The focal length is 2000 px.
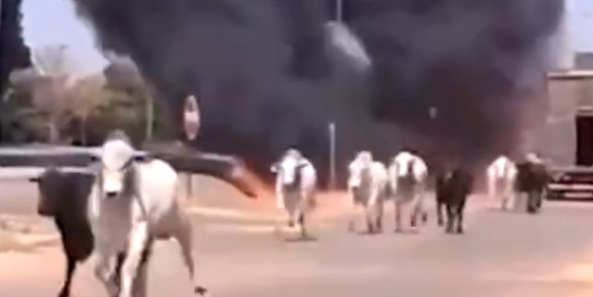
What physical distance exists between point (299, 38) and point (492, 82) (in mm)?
6684

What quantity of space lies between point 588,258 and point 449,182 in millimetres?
9222

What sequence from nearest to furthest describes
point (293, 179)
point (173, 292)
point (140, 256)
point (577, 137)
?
point (140, 256)
point (173, 292)
point (293, 179)
point (577, 137)

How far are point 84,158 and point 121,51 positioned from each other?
1629 cm

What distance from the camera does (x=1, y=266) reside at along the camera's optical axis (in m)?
26.8

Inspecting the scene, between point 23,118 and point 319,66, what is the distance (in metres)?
12.0

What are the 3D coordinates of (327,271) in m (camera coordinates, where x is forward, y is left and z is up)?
(24.82, -0.39, -1.53)

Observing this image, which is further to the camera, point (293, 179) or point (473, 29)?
point (473, 29)

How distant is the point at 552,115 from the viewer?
62047mm

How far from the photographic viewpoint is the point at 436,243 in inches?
1306

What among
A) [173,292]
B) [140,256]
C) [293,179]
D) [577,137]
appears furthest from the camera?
[577,137]

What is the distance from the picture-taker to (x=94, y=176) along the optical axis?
739 inches

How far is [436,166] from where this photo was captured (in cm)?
5652

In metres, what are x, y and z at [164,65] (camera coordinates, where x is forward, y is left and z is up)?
(64.99, 4.27, 2.70)

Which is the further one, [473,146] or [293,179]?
[473,146]

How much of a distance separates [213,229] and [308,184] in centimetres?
706

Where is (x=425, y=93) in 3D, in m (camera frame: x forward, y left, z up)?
(66.53, -4.30, 1.84)

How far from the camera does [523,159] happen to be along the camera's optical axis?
56.9 metres

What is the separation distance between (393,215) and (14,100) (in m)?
16.7

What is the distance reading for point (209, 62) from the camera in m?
64.9

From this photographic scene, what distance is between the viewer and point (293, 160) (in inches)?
1365

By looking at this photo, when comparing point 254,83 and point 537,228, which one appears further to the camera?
point 254,83

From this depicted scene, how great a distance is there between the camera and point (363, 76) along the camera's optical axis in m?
65.7
